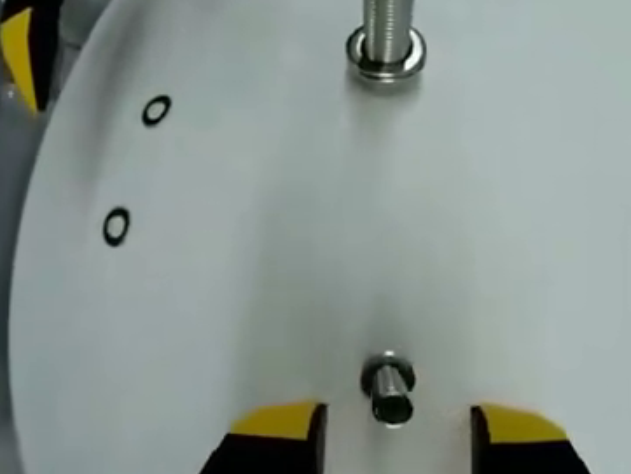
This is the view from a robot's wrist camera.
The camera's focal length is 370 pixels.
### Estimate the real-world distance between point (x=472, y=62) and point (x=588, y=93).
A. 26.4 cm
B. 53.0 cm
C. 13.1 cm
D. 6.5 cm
D

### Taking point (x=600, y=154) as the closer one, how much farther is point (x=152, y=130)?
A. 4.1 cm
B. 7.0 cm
A

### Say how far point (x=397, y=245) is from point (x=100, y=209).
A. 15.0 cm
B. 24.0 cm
A

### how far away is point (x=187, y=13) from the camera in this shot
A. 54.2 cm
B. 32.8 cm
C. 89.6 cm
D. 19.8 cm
D

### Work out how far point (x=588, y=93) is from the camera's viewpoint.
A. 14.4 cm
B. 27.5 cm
A

